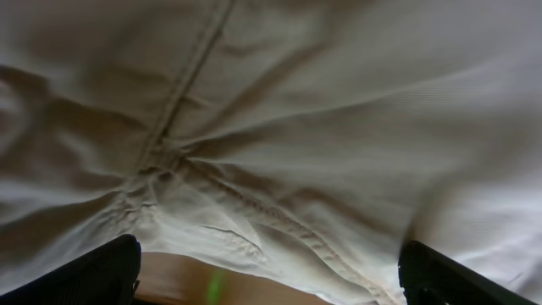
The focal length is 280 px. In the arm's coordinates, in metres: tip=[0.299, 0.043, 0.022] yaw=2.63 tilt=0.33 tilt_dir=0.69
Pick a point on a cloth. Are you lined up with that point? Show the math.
Cloth: pixel (283, 135)
Where the gripper would land: (277, 191)
Offset right in the picture ~ 0.000 m
Offset up in the picture ~ 0.028 m
Picture right, in the arm's axes = (cos(yaw), sin(yaw)) = (cos(2.63), sin(2.63)) = (-0.872, 0.490)
Picture up, in the arm's axes = (-sin(yaw), cos(yaw)) = (-0.490, -0.872)
Move = offset right * picture right + offset up * picture up = 0.000 * (-0.872, 0.490) + 0.028 * (-0.490, -0.872) = (-0.014, -0.024) m
Target = tip + move = (0.299, 0.043) + (-0.014, -0.024) = (0.285, 0.019) m
Length of the move = sqrt((-0.014)**2 + (-0.024)**2) = 0.028 m
Lined up (within 0.02 m)? 0.028 >= 0.02, so no
